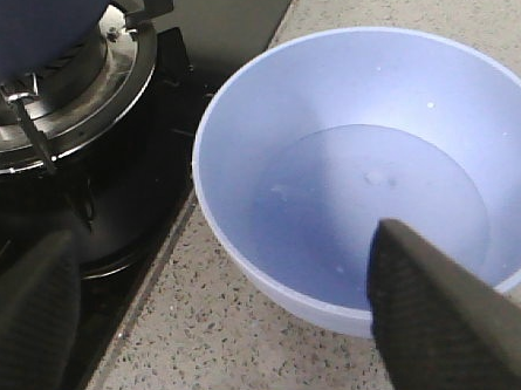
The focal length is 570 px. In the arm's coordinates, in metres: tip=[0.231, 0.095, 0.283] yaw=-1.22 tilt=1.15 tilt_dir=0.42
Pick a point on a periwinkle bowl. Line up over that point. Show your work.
Periwinkle bowl: pixel (384, 170)
Going straight down, the gripper lands: below the picture
Offset right in the picture ≈ 0.062 m
Offset up in the picture ≈ 0.126 m
Picture right, in the arm's axes = (cos(yaw), sin(yaw)) = (cos(-1.22), sin(-1.22)) = (0.344, -0.939)
Picture up, in the arm's axes = (-sin(yaw), cos(yaw)) = (0.939, 0.344)
Move = offset right × picture right + offset up × picture up = 0.062 × (0.344, -0.939) + 0.126 × (0.939, 0.344) = (0.140, -0.015) m
Goal = tip + move = (0.231, 0.095) + (0.140, -0.015) = (0.371, 0.080) m
Length of the move = √(0.140² + (-0.015)²) = 0.141 m
Lined up already (within 0.02 m)? 0.141 ≥ 0.02, so no
